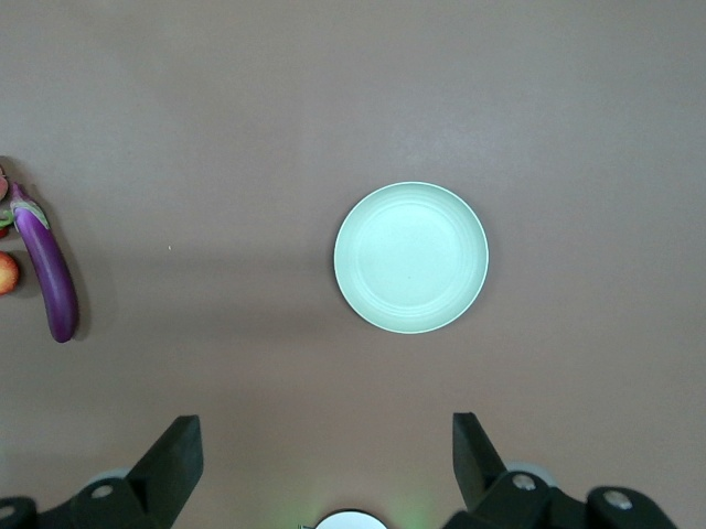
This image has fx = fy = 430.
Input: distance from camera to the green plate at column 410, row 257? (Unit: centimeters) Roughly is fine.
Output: 64 cm
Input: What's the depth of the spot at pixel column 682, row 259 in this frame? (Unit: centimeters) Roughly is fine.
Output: 62 cm
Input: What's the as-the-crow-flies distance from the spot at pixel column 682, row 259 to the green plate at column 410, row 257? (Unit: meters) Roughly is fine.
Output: 0.40 m
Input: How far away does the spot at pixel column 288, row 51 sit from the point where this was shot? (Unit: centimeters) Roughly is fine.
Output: 60 cm
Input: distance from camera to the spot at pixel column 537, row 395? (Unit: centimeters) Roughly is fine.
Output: 67 cm
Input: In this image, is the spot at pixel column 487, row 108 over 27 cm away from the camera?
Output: yes
